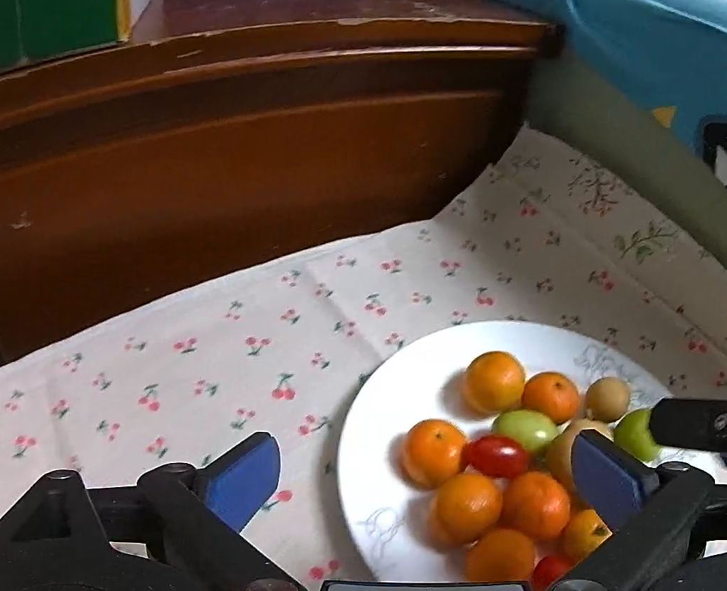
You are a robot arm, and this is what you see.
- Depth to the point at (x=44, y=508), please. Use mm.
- About 79 millimetres
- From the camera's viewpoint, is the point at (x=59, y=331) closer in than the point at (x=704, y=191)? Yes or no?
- No
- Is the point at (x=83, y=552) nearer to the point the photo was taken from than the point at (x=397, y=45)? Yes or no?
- Yes
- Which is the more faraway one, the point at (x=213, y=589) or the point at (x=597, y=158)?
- The point at (x=597, y=158)
